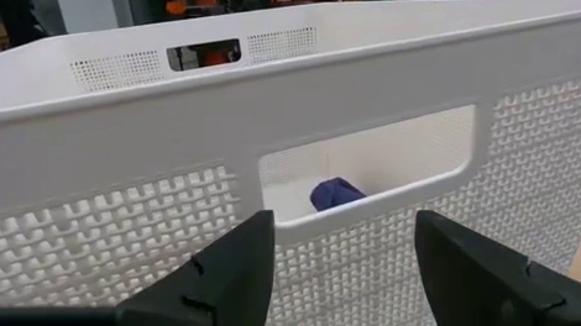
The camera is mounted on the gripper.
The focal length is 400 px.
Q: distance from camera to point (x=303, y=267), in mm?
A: Its depth is about 133 mm.
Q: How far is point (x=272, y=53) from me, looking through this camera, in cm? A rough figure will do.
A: The camera is 46 cm from point (x=272, y=53).
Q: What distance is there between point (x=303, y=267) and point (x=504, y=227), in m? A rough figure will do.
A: My estimate is 0.09 m.
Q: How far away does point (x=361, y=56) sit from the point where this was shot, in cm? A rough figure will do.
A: About 11 cm.
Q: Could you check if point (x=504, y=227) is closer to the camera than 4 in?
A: No
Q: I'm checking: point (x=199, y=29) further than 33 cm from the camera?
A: Yes
